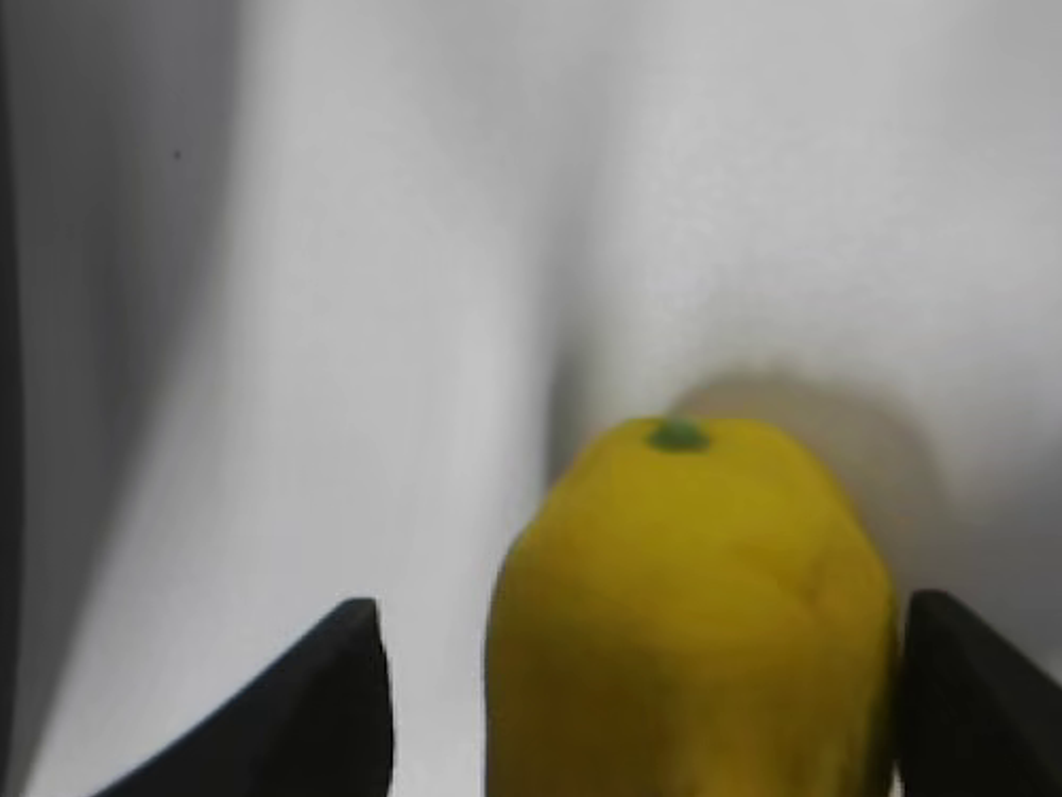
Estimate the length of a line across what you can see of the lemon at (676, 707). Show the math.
Physical size ≈ 4.2 cm
Edge pixels: (487, 707), (886, 707)
Size in the image = 886 − 487 = 399 px
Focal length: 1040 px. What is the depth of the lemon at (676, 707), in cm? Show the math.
Depth = focal length × physical size / size in the image = 1040 × 4.2 / 399 = 10.9 cm
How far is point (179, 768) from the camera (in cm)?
8.4
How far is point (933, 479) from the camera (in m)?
0.13
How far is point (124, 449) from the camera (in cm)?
17.5
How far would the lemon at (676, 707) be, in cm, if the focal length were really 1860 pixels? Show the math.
Depth = focal length × physical size / size in the image = 1860 × 4.2 / 399 = 19.6 cm
